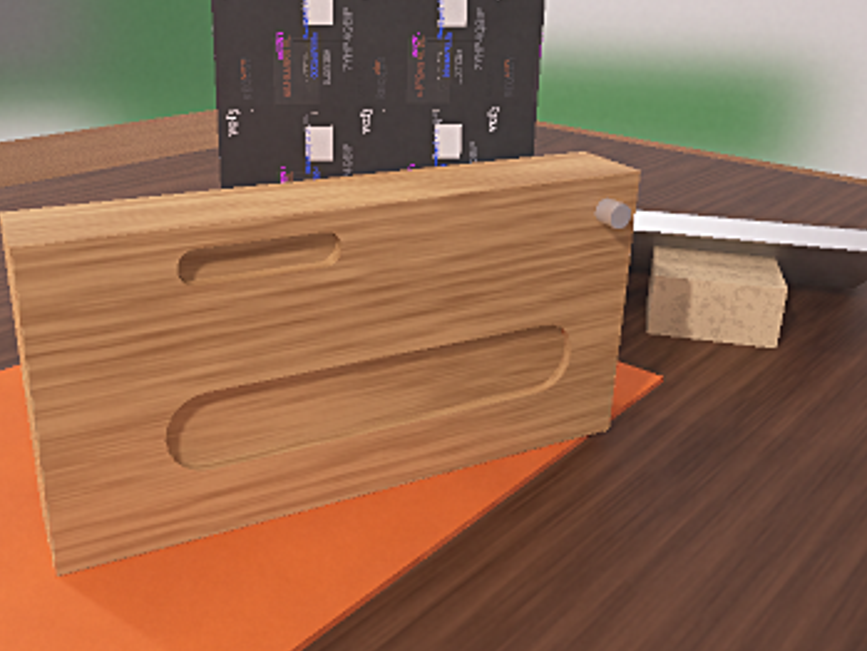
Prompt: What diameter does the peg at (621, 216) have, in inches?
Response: roughly 0.4 in

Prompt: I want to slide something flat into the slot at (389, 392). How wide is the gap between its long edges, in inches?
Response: roughly 1.1 in

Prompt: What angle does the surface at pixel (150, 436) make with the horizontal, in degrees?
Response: roughly 90°

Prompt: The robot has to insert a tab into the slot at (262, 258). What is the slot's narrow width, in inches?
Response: roughly 0.4 in

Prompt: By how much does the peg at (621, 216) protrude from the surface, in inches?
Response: roughly 0.3 in

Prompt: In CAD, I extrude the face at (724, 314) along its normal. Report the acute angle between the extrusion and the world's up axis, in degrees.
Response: roughly 90°

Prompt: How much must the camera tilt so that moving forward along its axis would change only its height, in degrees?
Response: roughly 66°

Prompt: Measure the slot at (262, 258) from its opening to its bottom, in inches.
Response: roughly 0.2 in

